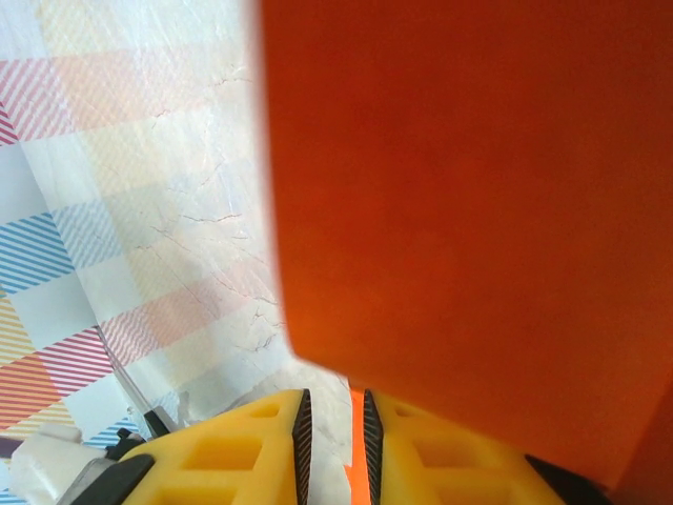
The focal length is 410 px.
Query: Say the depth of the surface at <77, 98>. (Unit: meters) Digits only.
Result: 0.196
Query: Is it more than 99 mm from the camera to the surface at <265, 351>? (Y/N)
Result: Y
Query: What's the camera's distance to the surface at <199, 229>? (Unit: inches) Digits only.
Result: 5.5
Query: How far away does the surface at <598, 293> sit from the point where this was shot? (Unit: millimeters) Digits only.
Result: 51
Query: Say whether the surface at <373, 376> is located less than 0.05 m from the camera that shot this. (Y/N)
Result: N
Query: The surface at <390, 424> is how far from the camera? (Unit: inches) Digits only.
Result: 2.8
